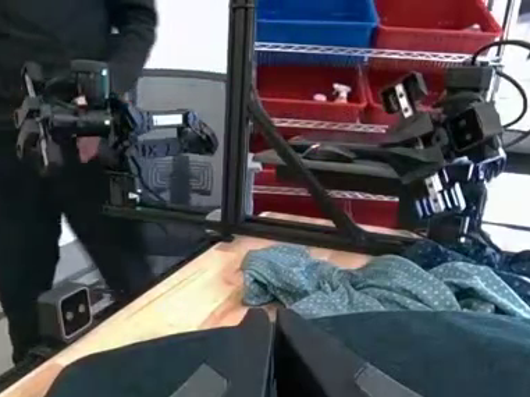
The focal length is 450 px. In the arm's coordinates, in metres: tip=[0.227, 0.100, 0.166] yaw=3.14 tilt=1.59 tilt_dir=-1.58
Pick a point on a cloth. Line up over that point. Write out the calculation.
Cloth: at (320, 290)
Spot straight below the gripper: below the picture
Gap right in the picture: about 0.092 m
Gap up in the picture: about 0.353 m
Picture right, in the arm's axes = (cos(yaw), sin(yaw)) = (cos(3.14), sin(3.14)) = (-1.000, 0.002)
Picture up, in the arm's axes = (-sin(yaw), cos(yaw)) = (-0.002, -1.000)
Move = gap right * picture right + gap up * picture up = 0.092 * (-1.000, 0.002) + 0.353 * (-0.002, -1.000) = (-0.093, -0.353) m
Target = tip + move = (0.227, 0.100) + (-0.093, -0.353) = (0.134, -0.253) m
Distance to move = sqrt((-0.093)^2 + (-0.353)^2) = 0.365 m
Already lined up (within 0.02 m)? 0.365 >= 0.02, so no
